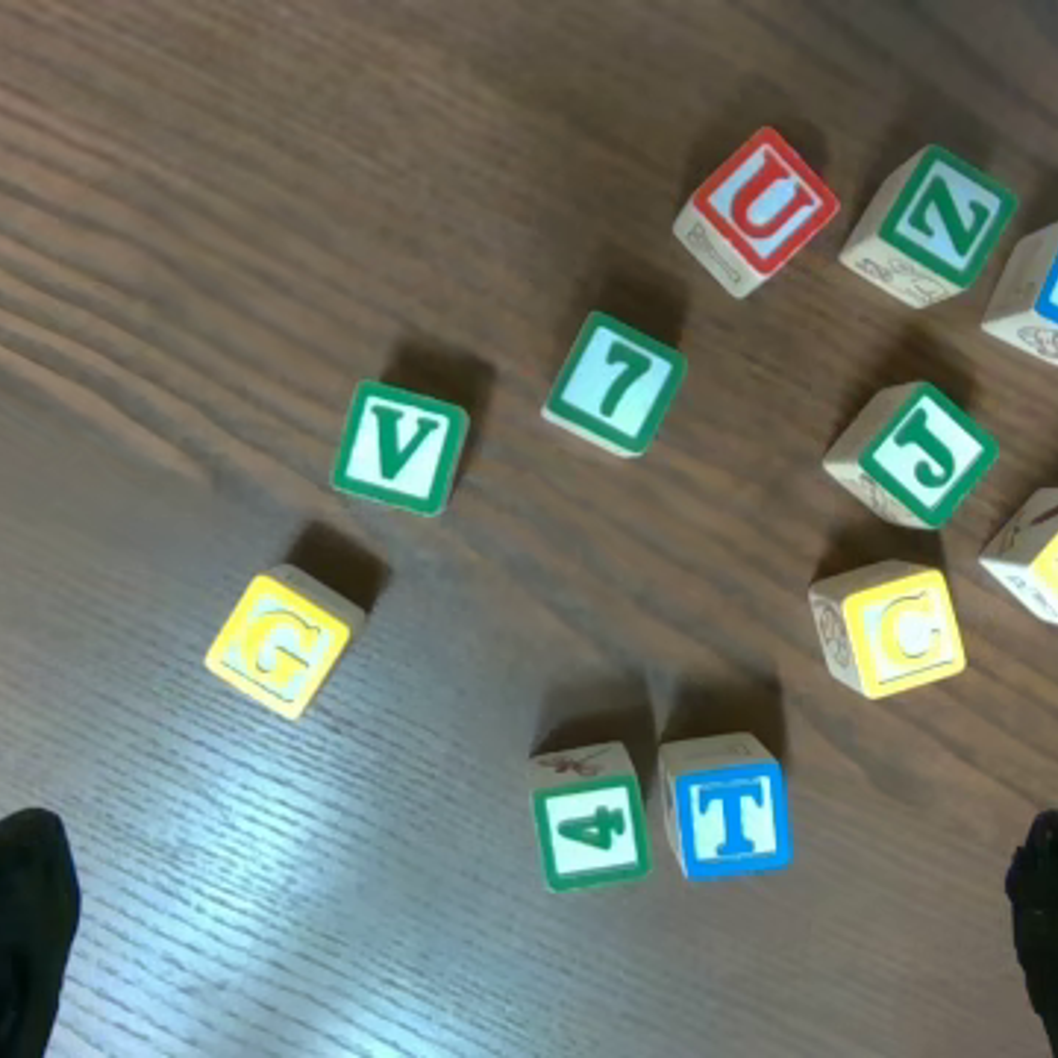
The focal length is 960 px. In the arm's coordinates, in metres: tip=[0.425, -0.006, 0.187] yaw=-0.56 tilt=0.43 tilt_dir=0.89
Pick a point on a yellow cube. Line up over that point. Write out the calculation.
Yellow cube: pixel (289, 627)
Spot straight below the gripper: (496, 621)
Gap right in the image ≈ -0.056 m
Gap up in the image ≈ 0.001 m
Image right, in the arm's axes = (cos(yaw), sin(yaw)) = (cos(-0.56), sin(-0.56)) = (0.847, -0.531)
Image up, in the arm's axes = (-sin(yaw), cos(yaw)) = (0.531, 0.847)
Move = gap right × image right + gap up × image up = -0.056 × (0.847, -0.531) + 0.001 × (0.531, 0.847) = (-0.047, 0.031) m
Target = tip + move = (0.425, -0.006) + (-0.047, 0.031) = (0.378, 0.025) m
Length of the move = √((-0.047)² + 0.031²) = 0.056 m
Lined up to begin with (within 0.02 m)? 0.056 ≥ 0.02, so no
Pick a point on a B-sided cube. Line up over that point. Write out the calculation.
B-sided cube: pixel (912, 456)
Spot straight below the gripper: (496, 621)
Gap right in the image ≈ 0.112 m
Gap up in the image ≈ 0.050 m
Image right, in the arm's axes = (cos(yaw), sin(yaw)) = (cos(-0.56), sin(-0.56)) = (0.847, -0.531)
Image up, in the arm's axes = (-sin(yaw), cos(yaw)) = (0.531, 0.847)
Move = gap right × image right + gap up × image up = 0.112 × (0.847, -0.531) + 0.050 × (0.531, 0.847) = (0.121, -0.017) m
Target = tip + move = (0.425, -0.006) + (0.121, -0.017) = (0.546, -0.023) m
Length of the move = √(0.121² + (-0.017)²) = 0.122 m
Lined up to begin with (within 0.02 m)? 0.122 ≥ 0.02, so no
